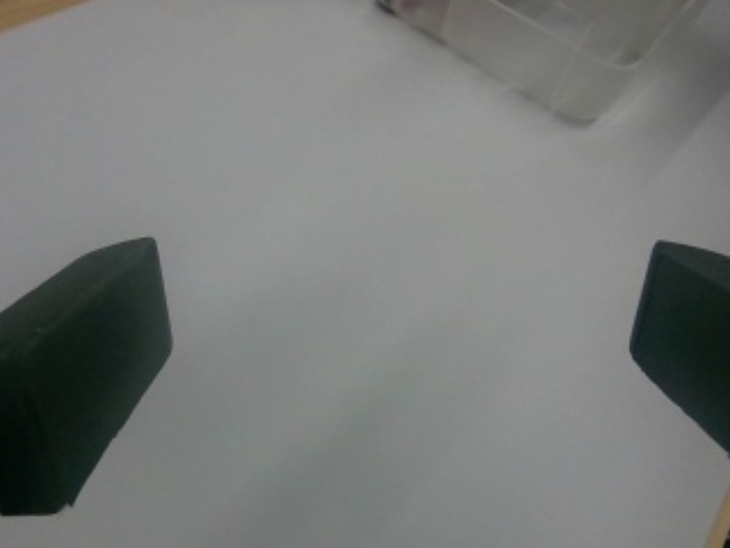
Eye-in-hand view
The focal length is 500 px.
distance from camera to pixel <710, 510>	0.217 meters
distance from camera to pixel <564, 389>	0.241 meters
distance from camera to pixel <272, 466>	0.207 meters
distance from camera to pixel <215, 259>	0.261 meters
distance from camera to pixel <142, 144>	0.301 meters
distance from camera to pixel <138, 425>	0.211 meters
